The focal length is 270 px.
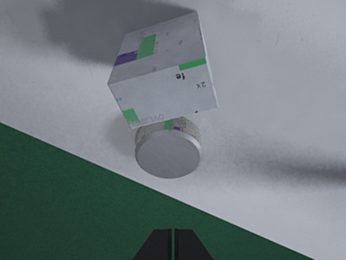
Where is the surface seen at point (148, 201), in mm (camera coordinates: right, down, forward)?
(-169, 487, 1875)

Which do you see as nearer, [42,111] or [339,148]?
[42,111]

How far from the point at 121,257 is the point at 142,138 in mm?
2383

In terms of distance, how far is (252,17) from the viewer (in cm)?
26.3

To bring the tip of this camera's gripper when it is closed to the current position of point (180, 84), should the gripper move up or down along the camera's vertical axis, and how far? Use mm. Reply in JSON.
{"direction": "up", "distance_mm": 75}

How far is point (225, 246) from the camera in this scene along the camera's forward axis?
2.268 metres

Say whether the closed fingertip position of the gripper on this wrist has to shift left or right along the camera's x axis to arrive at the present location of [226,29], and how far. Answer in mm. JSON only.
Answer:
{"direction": "right", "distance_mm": 53}

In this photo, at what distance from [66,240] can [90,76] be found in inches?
89.66

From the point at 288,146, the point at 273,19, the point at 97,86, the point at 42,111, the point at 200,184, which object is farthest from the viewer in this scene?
the point at 200,184

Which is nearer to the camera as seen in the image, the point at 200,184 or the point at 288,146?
the point at 288,146

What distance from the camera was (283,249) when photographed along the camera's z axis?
229.0 centimetres

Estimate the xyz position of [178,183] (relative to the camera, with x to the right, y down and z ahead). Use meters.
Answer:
(0.008, 0.082, 0.423)

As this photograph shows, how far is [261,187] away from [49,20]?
362mm

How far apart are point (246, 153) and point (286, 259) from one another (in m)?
2.474

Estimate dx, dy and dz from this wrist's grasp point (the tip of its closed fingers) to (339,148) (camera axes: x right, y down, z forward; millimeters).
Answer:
(227, -18, 258)

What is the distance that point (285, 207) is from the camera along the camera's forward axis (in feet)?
1.514

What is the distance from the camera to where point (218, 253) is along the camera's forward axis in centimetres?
234.4

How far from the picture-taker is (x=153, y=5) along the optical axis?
257 millimetres

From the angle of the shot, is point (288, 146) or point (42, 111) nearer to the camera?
point (42, 111)

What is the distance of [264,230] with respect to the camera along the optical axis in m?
0.508

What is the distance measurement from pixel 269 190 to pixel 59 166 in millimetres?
1488

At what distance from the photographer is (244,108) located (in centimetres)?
33.1

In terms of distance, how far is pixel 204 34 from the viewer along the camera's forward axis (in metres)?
0.274

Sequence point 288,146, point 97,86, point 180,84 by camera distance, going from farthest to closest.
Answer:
point 288,146 → point 97,86 → point 180,84

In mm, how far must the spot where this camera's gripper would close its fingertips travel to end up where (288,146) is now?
301

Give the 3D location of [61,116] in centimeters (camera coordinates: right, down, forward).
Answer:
(-13.9, -1.7, 34.1)

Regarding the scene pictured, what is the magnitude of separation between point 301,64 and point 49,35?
0.264 meters
